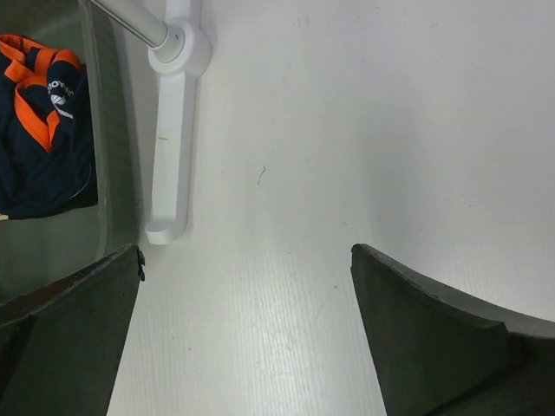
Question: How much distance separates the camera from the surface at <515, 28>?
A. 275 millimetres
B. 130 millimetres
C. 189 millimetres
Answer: A.

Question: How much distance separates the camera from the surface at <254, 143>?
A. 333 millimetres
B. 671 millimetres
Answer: A.

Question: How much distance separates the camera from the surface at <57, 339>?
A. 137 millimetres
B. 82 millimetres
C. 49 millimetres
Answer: B.

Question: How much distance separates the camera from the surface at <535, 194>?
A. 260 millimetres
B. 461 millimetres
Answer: A.

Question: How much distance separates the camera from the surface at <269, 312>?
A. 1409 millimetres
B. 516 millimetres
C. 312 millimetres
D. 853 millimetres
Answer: C.

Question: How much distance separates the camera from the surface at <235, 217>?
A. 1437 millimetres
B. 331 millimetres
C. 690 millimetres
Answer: B.

